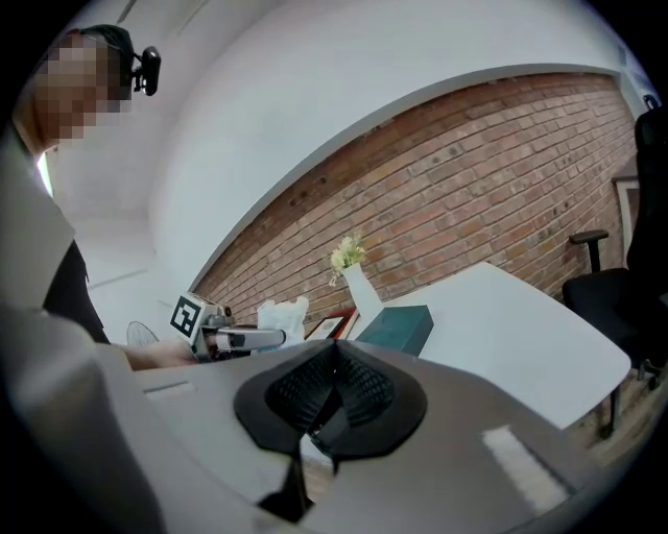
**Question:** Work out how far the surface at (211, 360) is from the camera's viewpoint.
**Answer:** 177 millimetres.

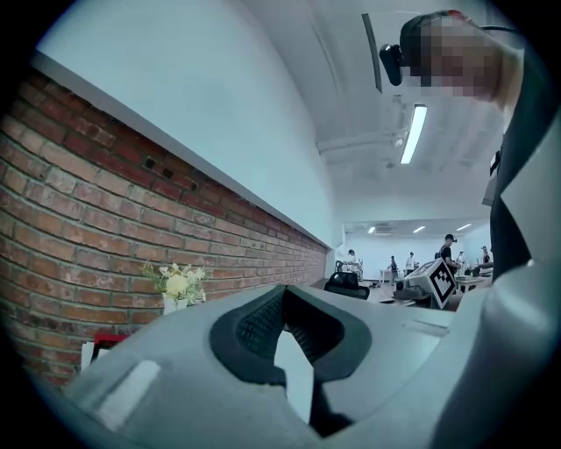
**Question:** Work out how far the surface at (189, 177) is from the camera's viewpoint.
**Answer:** 464 millimetres.

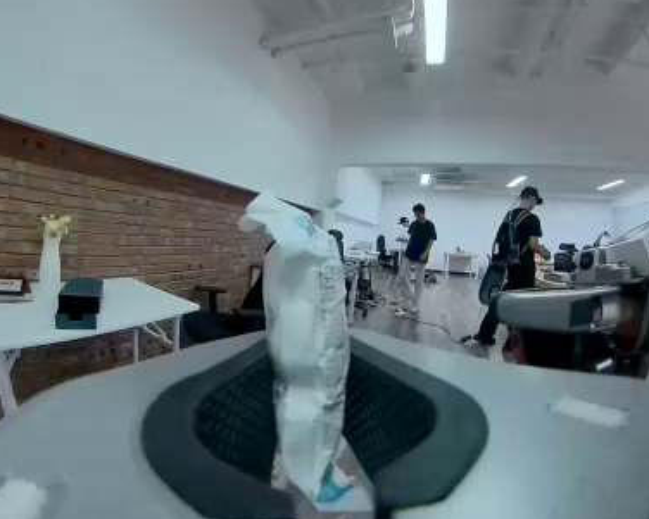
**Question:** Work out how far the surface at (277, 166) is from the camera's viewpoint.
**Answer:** 2384 millimetres.

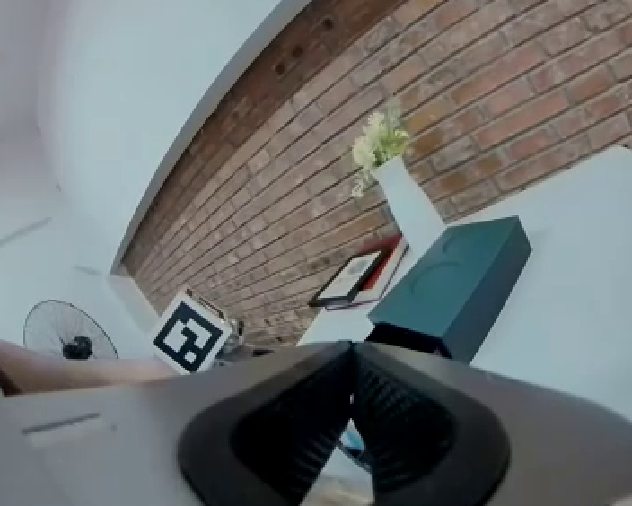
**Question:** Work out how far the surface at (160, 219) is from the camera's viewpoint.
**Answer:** 1452 millimetres.

